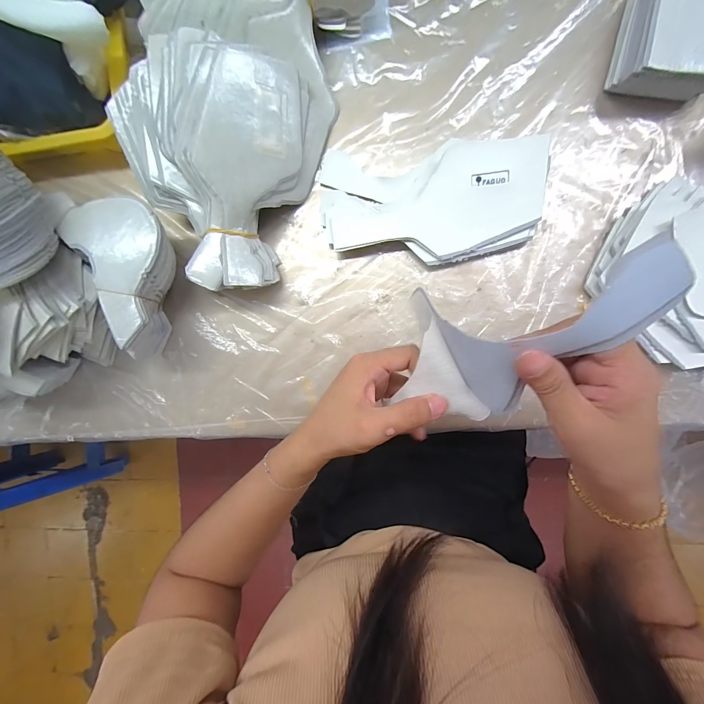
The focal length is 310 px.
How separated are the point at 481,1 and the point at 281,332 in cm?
39.7

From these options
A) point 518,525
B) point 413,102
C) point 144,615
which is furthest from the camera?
point 518,525

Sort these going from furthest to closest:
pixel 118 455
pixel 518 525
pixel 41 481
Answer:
pixel 118 455 > pixel 41 481 > pixel 518 525

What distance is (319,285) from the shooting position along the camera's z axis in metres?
0.360

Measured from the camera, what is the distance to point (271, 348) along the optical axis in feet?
1.219

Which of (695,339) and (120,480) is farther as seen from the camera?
(120,480)

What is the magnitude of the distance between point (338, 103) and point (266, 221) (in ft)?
0.496

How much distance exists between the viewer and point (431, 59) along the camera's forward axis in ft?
1.087

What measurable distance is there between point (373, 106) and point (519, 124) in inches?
6.06

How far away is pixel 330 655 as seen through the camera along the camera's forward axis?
0.186m

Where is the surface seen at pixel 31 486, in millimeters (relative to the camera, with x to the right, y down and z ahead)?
(-930, 389, 913)

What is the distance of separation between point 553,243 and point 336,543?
400 mm

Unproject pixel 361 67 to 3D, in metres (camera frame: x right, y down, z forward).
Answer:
(0.010, -0.307, 0.340)

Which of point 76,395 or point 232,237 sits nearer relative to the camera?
point 232,237

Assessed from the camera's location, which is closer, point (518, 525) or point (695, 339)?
point (695, 339)

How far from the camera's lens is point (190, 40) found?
0.914 feet

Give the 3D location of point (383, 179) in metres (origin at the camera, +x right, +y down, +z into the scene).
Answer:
(0.034, -0.187, 0.341)

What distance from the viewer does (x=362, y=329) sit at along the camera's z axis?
0.359 m

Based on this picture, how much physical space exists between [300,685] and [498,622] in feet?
0.405

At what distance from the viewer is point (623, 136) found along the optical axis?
0.311 metres

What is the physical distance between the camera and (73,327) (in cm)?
33.1

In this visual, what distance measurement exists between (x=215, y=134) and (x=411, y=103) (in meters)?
0.207

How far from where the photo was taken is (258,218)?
35.3cm
